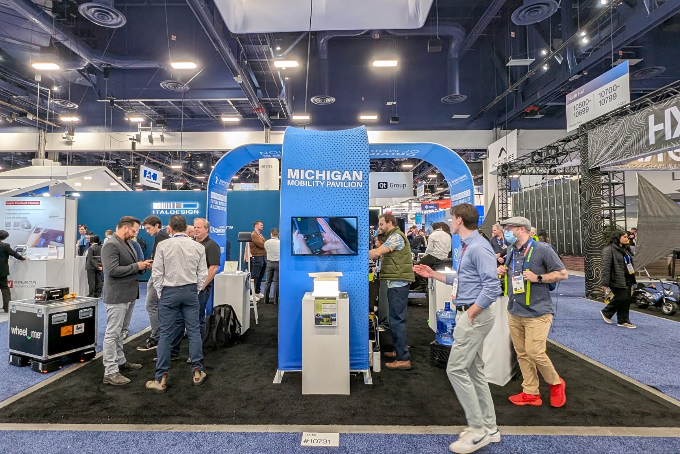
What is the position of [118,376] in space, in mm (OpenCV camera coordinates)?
(-2199, 1476, 3551)

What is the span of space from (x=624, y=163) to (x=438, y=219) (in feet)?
55.4

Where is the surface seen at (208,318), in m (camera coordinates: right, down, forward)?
(-1.78, 1.24, 4.87)

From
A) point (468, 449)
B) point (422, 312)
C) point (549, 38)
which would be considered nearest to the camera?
point (468, 449)

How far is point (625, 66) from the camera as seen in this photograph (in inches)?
252

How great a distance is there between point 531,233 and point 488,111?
410 inches

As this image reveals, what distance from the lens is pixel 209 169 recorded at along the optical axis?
20584mm

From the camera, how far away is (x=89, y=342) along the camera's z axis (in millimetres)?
4167

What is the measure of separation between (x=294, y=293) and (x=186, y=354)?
71.1 inches

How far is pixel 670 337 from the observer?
538 cm

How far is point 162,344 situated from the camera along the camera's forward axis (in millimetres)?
3386

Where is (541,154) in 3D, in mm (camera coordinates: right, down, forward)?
(5701, -2068, 10501)

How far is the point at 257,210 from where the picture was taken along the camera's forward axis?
1157cm

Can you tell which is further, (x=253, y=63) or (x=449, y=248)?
(x=253, y=63)

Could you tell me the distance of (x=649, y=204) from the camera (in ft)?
21.7

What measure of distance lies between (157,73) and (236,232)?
5.14m

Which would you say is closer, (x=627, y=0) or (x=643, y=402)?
(x=643, y=402)

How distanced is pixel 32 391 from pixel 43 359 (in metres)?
0.52

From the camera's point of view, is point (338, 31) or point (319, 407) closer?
point (319, 407)

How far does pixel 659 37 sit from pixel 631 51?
26.9 inches

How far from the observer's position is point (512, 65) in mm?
9879

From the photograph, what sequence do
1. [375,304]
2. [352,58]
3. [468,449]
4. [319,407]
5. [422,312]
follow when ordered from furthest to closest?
[352,58] > [422,312] > [375,304] > [319,407] > [468,449]

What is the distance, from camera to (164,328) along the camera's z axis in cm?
336
